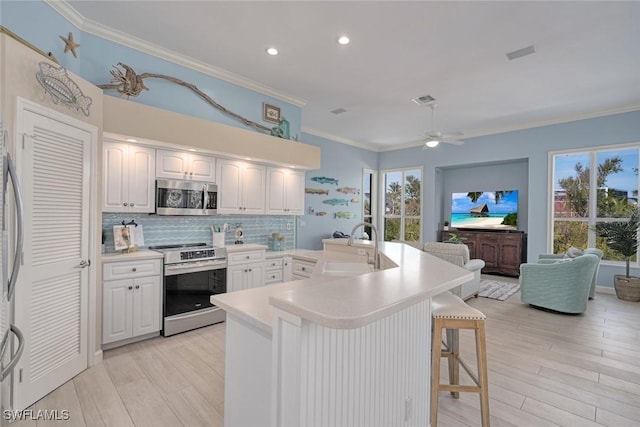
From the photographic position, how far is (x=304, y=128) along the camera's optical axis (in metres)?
6.55

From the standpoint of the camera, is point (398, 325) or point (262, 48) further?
point (262, 48)

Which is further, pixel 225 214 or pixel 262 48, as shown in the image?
pixel 225 214

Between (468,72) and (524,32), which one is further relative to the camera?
(468,72)

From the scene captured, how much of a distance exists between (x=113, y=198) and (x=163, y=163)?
2.11 feet

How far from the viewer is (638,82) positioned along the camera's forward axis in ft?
13.5

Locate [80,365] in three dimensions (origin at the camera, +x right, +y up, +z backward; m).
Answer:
(-2.01, -1.27, -2.54)

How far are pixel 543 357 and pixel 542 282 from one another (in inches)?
68.1

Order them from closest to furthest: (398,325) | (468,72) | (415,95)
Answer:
(398,325), (468,72), (415,95)

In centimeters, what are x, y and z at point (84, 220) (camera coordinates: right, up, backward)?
(-199, -6, -256)

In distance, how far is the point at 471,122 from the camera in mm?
6008

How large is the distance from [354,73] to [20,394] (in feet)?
14.3

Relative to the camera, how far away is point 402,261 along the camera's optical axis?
2195 mm

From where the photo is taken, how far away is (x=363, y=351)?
1.29 metres

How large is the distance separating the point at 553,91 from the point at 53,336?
254 inches

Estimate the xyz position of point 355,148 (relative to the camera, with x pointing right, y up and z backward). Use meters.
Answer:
(0.92, 1.69, -7.88)

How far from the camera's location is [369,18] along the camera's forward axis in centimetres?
282

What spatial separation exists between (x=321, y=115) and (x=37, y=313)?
4824 mm

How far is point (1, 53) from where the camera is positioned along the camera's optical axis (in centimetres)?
185

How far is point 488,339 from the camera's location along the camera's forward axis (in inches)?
131

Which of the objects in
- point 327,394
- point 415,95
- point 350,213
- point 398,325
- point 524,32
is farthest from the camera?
point 350,213

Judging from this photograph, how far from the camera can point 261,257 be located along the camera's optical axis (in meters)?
4.19

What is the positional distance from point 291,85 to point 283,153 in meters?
0.98
